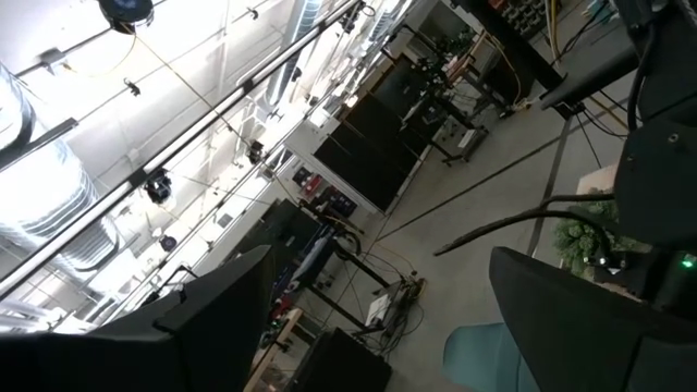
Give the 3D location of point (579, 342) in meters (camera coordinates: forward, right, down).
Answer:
(0.071, 0.046, 0.029)

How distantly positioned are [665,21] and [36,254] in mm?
2884

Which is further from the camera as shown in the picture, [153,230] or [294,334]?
[153,230]

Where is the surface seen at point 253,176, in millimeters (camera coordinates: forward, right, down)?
(5011, -1397, -319)

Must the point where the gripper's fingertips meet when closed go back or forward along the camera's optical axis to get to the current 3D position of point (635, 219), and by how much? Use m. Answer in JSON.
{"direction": "forward", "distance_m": 0.100}

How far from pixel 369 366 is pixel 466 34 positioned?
4447mm

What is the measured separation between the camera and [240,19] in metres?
3.683

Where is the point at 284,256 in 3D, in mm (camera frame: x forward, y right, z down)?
(3156, -597, 510)

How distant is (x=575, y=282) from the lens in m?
0.079

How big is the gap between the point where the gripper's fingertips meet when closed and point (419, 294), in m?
3.225

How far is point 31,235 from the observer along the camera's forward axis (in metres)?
2.436

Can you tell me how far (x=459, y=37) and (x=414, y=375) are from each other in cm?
438.1

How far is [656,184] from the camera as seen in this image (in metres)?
0.204

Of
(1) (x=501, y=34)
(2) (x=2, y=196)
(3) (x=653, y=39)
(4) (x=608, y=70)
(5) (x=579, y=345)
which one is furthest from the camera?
(2) (x=2, y=196)

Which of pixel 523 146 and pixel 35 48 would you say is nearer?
pixel 35 48

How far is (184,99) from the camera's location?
3.776 metres

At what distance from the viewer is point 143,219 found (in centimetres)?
431.7

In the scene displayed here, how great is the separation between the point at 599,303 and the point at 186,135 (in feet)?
9.958

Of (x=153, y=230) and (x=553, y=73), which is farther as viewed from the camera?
(x=153, y=230)

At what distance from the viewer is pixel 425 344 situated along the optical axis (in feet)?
8.476

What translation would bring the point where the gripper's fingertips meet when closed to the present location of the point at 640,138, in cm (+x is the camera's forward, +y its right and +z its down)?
(10.6, 16.9, -5.6)

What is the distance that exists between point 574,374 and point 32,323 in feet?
16.092

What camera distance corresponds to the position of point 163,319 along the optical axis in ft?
0.204

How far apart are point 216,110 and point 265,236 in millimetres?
1155

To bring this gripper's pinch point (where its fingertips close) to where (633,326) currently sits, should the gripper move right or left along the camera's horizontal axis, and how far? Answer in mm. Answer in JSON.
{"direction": "right", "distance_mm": 38}

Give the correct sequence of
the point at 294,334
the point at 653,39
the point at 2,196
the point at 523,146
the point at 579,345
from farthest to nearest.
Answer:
the point at 523,146
the point at 294,334
the point at 2,196
the point at 653,39
the point at 579,345

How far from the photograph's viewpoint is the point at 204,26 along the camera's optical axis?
3.300 metres
